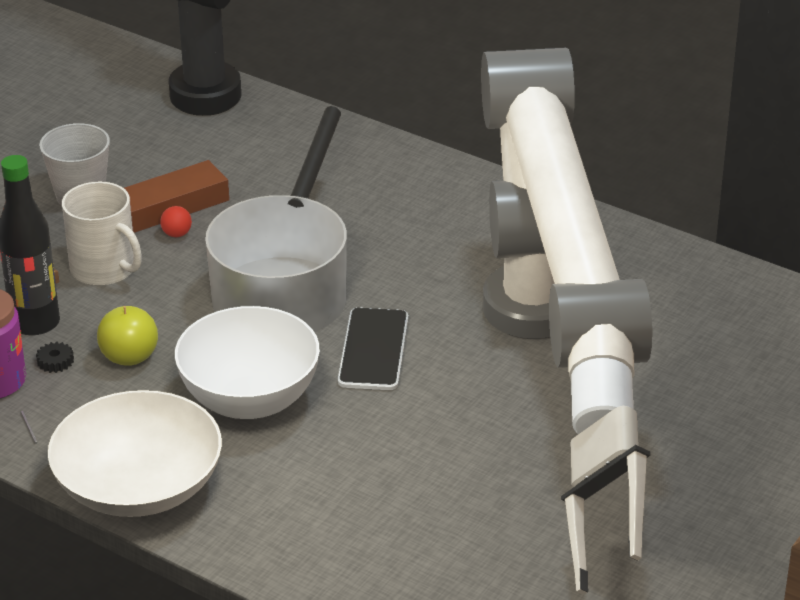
> i need the depth for the spot at pixel (597, 445)
Answer in meters. No need to be exact. Return JSON.
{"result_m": 2.3}
> does the ball seen at (176, 221) exceed 4 meters in distance from the camera
Return JSON.
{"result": false}
> Work out how far the spot at pixel (504, 105) is from the ball seen at (176, 221). Answer in meters. No need to be exact. Return JSON.
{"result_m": 0.5}
> Could you tell me how far apart the bottle seen at (27, 252) and the spot at pixel (168, 505) really are in meters? No need to be exact. Return JSON.
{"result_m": 0.4}
> please estimate depth for the bowl seen at (135, 452)
Answer in meters. No need to be exact. Return JSON.
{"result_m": 2.5}
> Please give distance of the gear seen at (55, 357) from the spot at pixel (238, 297). Answer in meters. No need to be exact. Return JSON.
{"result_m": 0.2}
> Given 6 meters, is the gear seen at (55, 357) nearer the camera than that? Return JSON.
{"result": true}
